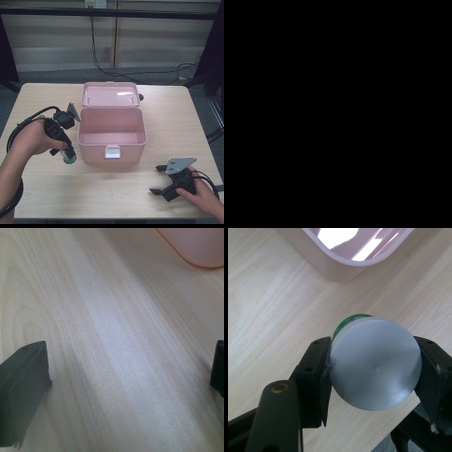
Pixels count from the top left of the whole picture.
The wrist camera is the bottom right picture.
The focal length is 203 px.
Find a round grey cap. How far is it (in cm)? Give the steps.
Pixel: (374, 364)
Endpoints: (375, 318), (375, 410)
Size in the image = 410 - 318 = 92 px
Real size ≈ 4.2 cm
Distance from the camera = focal length * real size / size in the image = 203 * 4.2 / 92 = 9.3 cm
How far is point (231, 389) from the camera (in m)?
0.227
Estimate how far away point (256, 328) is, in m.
0.220
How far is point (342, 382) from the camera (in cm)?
9.0
